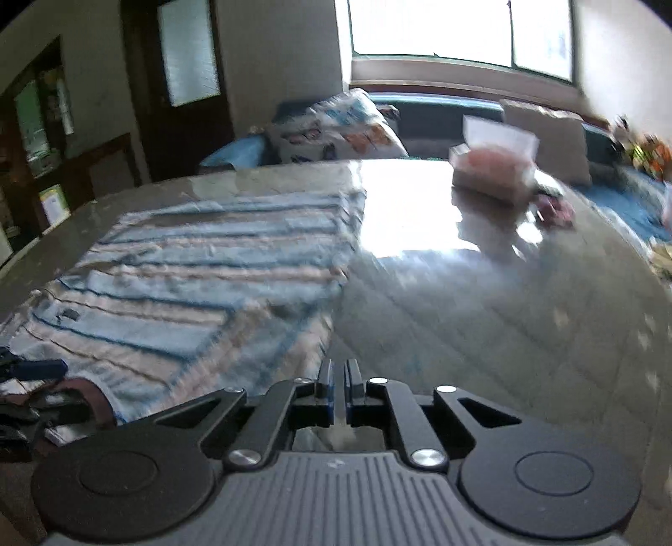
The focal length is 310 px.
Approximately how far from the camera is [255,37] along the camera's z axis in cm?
145.8

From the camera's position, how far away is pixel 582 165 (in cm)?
132.8

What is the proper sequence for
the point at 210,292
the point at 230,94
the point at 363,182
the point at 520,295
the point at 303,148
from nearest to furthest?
the point at 520,295
the point at 210,292
the point at 363,182
the point at 303,148
the point at 230,94

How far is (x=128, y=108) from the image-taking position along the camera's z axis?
1763 mm

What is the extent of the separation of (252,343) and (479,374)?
16.1 centimetres

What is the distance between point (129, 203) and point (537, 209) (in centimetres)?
78.2

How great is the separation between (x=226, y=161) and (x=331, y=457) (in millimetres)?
1411

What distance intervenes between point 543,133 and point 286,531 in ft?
6.677

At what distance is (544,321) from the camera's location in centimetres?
21.9

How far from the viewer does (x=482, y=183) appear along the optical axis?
1.341 feet

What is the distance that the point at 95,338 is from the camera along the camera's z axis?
238 mm

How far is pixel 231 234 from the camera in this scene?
1.235 feet

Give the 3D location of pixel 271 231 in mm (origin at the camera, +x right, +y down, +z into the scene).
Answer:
(-76, -71, 366)

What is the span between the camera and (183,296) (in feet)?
0.929

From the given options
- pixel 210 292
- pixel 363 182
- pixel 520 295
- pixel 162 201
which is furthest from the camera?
pixel 162 201

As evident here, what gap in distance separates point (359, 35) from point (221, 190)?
94.67 inches

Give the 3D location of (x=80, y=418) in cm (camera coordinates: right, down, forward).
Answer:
(-20.0, 10.0, 16.9)

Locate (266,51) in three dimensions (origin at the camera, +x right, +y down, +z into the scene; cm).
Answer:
(-43.5, -152.2, 152.7)

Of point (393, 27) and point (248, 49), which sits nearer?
point (248, 49)

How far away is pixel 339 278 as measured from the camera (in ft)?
0.902

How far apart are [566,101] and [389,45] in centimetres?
160.5

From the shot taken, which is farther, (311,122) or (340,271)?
(311,122)

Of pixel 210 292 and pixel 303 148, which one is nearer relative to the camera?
pixel 210 292
